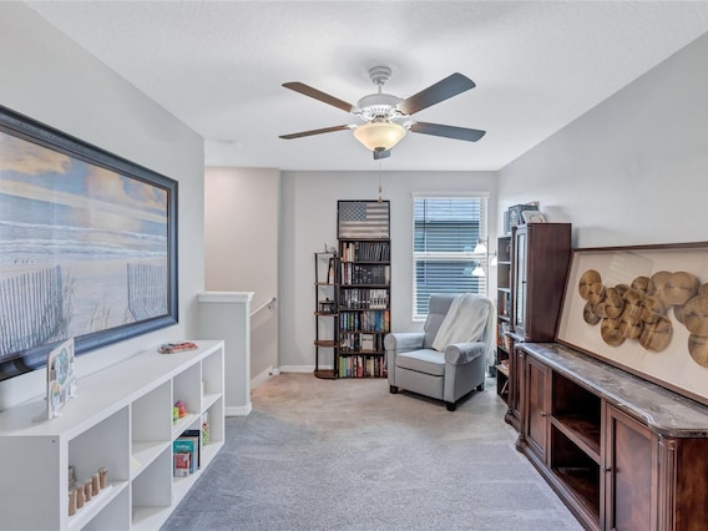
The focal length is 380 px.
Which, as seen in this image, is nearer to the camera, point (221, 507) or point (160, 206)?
point (221, 507)

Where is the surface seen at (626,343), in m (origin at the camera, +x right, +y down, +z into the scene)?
(1.62, 0.46, 2.20)

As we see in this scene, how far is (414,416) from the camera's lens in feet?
11.5

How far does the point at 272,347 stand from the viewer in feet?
15.7

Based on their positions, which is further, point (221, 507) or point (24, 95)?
point (221, 507)

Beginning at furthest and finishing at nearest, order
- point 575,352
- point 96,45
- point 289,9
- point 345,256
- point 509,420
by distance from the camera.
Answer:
point 345,256 > point 509,420 > point 575,352 > point 96,45 > point 289,9

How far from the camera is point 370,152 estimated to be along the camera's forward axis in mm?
4000

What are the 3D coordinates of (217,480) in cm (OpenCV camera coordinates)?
(-89, 141, 253)

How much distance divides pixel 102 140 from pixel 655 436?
309 cm

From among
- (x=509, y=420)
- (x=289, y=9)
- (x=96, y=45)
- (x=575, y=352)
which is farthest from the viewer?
(x=509, y=420)

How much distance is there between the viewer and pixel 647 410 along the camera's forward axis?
5.21 ft

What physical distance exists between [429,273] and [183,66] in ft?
11.8

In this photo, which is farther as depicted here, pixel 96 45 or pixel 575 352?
pixel 575 352

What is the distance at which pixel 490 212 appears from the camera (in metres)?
4.89

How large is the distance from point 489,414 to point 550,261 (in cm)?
159

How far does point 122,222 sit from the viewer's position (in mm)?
2346

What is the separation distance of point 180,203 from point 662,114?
130 inches

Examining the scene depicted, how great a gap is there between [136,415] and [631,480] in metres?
2.53

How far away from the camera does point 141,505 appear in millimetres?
2211

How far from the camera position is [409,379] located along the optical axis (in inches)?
155

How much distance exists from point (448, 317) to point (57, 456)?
362 cm

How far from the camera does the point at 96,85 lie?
2190 millimetres

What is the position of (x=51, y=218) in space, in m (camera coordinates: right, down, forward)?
(-1.40, -0.22, 1.82)
